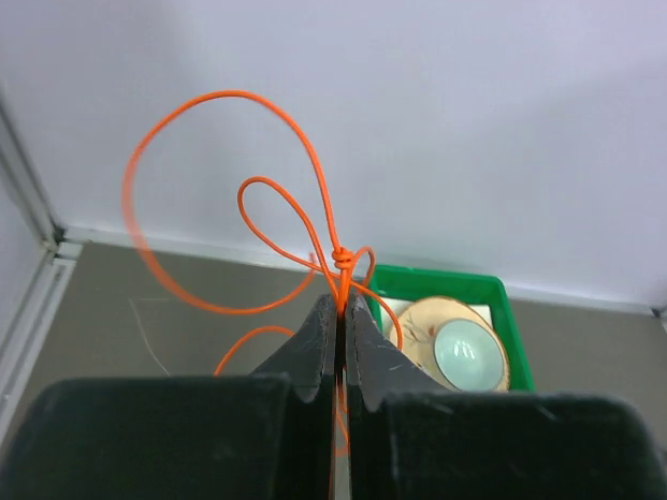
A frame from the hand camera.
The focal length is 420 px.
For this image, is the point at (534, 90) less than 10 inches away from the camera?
Nope.
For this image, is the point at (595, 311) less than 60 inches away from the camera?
Yep.
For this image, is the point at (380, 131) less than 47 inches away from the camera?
Yep.
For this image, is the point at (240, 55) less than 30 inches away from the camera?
Yep.
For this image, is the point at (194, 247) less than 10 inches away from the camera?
Nope.
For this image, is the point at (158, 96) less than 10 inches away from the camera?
Nope.
